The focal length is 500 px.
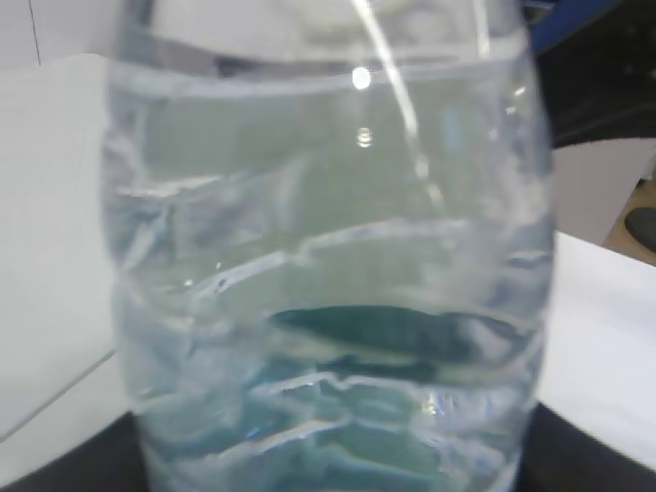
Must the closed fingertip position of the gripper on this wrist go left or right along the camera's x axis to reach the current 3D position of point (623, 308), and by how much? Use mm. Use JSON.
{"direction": "right", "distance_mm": 330}

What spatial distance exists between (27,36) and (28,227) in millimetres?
494

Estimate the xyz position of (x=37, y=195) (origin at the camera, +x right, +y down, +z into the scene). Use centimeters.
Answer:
(-33.9, -3.9, 59.1)

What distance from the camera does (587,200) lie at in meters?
1.687

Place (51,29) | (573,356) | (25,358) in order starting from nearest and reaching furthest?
(25,358) → (573,356) → (51,29)

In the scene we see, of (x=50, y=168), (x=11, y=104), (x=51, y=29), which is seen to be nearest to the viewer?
(x=50, y=168)

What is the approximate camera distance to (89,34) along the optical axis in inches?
37.87

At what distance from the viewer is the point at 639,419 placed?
0.444 metres

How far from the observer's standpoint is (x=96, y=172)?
65.1 cm

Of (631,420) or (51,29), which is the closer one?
(631,420)

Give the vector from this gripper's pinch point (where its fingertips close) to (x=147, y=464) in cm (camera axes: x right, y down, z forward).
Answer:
(-2.6, -0.1, -5.3)

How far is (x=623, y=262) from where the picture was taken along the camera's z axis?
656mm

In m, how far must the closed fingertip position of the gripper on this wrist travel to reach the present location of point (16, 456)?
0.331

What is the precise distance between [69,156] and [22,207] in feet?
0.422

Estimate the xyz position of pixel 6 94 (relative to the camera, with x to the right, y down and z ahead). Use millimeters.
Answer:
(-506, -211, 797)

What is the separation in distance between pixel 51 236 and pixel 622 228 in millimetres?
2210

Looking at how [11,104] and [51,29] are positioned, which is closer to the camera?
[11,104]

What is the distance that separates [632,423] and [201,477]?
1.548ft

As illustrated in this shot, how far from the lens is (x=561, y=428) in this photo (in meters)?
0.078

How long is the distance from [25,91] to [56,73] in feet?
0.327

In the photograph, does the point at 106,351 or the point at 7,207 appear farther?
the point at 7,207

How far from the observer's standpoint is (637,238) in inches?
81.47

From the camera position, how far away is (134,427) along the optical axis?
7.8cm

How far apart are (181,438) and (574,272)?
0.636m

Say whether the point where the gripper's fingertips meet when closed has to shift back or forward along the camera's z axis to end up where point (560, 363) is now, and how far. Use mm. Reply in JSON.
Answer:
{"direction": "forward", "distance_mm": 368}

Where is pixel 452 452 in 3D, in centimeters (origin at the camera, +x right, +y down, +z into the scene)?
(2.5, 4.6, 10.4)

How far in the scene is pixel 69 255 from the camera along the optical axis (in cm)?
51.5
